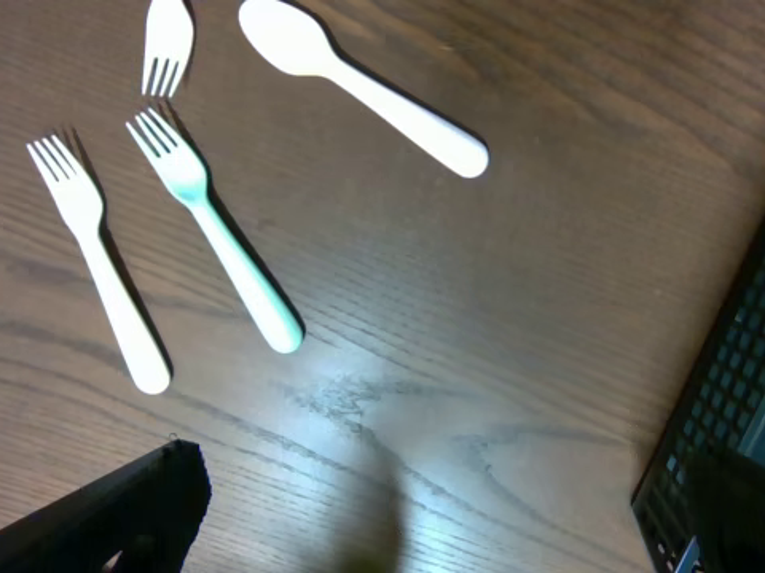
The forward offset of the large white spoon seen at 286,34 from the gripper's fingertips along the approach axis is 25.4 centimeters.
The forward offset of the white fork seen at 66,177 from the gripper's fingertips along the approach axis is 23.1 centimeters.
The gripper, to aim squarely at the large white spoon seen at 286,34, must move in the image up.
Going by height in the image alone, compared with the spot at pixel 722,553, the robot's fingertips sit higher.
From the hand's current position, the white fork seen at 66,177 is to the left.
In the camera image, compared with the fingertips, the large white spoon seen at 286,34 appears higher.
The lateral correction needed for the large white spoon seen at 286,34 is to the left.
